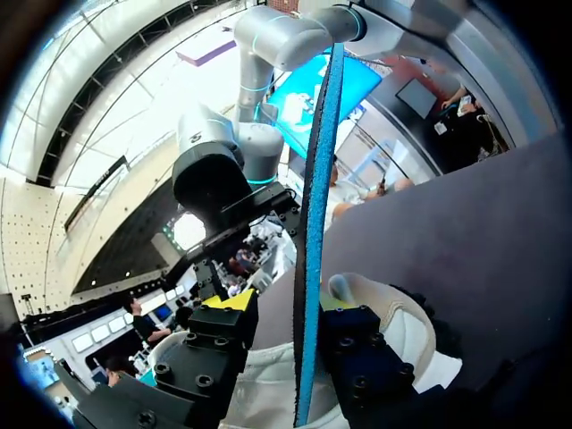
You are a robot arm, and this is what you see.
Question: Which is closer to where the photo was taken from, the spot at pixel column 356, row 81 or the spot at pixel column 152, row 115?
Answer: the spot at pixel column 356, row 81

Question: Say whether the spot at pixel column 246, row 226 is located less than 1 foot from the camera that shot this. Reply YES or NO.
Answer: YES

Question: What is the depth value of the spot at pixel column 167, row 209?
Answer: about 16.7 feet

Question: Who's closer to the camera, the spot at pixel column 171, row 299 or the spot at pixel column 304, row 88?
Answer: the spot at pixel column 304, row 88

